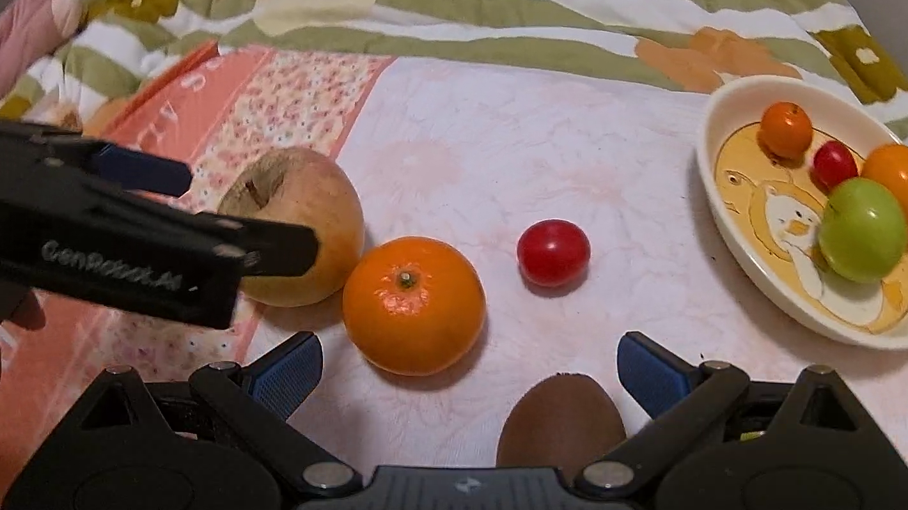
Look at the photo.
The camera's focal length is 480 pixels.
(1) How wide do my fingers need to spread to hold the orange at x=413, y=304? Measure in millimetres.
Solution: 60
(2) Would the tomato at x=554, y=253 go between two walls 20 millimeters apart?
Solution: No
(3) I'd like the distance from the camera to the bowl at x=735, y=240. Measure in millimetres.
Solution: 199
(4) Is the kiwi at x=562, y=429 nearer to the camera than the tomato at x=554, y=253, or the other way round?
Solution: kiwi
